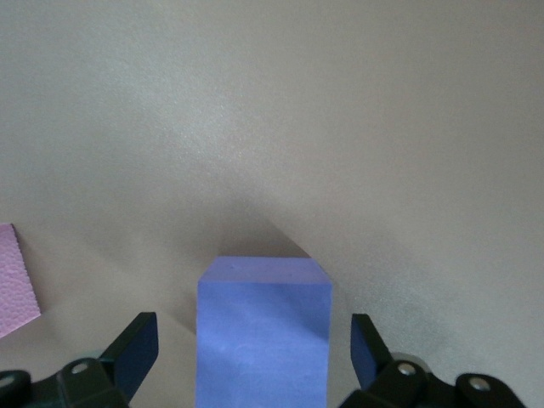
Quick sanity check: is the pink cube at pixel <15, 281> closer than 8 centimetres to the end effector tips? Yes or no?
no
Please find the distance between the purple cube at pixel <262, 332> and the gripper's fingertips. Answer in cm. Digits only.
1.8
